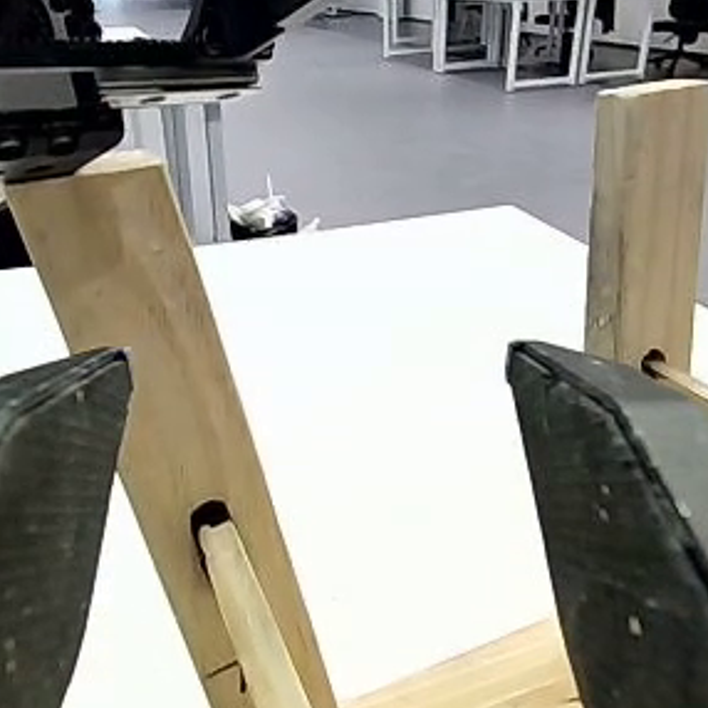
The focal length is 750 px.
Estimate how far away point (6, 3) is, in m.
0.15
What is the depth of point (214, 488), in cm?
20.3
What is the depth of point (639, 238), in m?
0.21
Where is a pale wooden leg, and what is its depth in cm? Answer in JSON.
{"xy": [105, 226], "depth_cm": 17.7}
